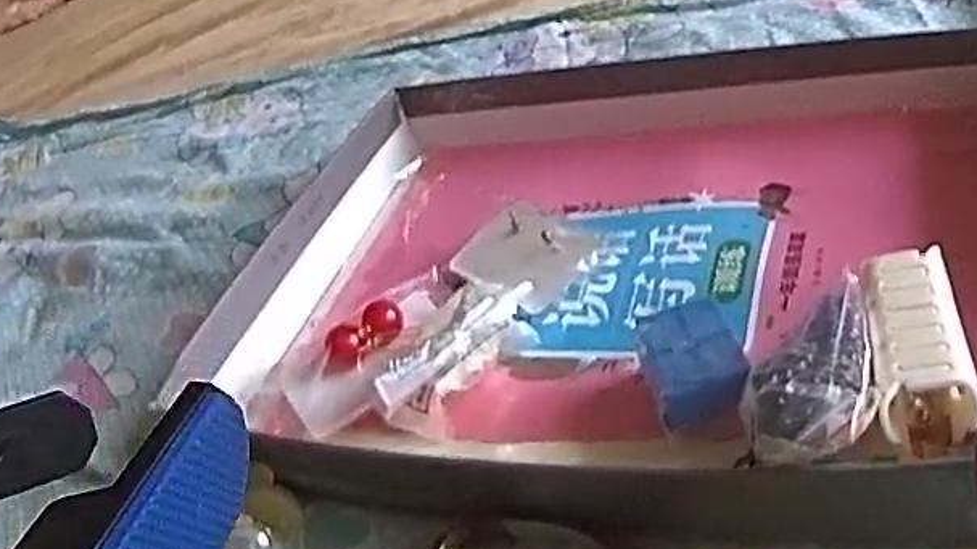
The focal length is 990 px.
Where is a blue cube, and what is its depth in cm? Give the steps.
Position in the image: (686, 345)
Edge pixels: (647, 383), (741, 345)
Span in pixels = √((741 - 647)² + (383 - 345)²) = 101 px
Actual span ≈ 3.2 cm
Depth = focal length · actual span / span in pixels = 990 · 3.2 / 101 = 31.4 cm
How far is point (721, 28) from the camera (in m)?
0.535
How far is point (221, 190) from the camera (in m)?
0.527
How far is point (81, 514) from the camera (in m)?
0.086
